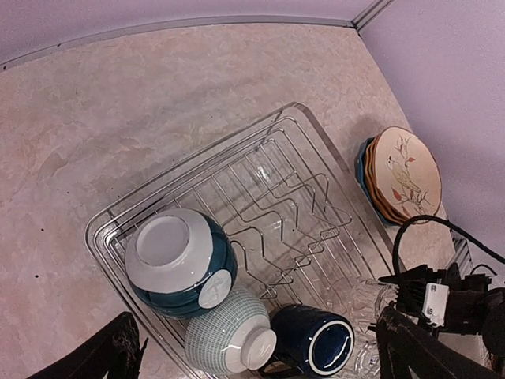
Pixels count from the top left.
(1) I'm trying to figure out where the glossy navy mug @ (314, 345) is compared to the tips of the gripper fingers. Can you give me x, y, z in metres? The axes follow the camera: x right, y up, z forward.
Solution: (0.066, -0.122, 0.178)
